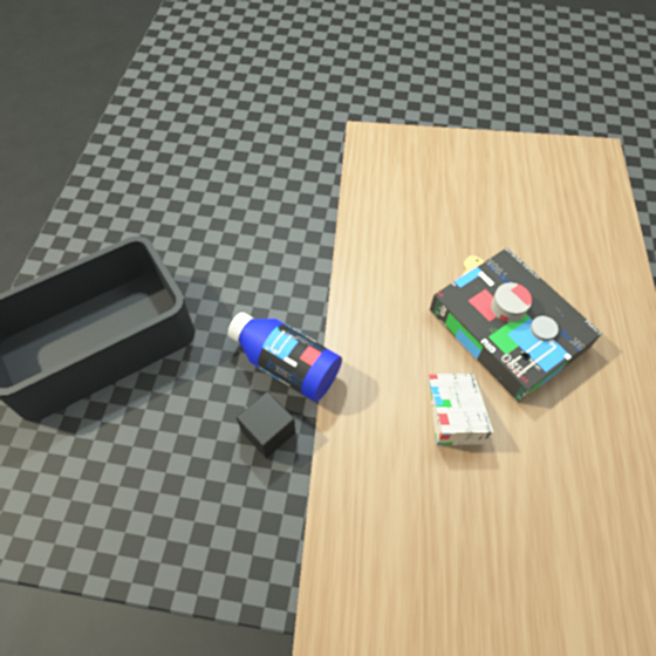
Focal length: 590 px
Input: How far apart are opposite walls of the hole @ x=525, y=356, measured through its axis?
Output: about 0.4 inches
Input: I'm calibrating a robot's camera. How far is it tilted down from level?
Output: about 60°
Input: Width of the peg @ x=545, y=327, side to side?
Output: about 1.0 inches
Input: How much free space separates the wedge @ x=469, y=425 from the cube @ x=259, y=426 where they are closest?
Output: about 5.5 inches
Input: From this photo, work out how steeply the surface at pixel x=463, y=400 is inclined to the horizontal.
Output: about 24°
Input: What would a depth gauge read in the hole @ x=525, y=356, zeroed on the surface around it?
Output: about 0.4 inches
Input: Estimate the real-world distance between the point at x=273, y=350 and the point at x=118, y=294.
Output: about 8.3 inches
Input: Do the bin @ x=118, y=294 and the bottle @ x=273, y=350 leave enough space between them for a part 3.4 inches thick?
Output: no
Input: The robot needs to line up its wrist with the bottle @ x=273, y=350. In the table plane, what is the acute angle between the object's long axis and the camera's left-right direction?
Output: about 33°
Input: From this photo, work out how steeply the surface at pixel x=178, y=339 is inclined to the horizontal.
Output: about 90°
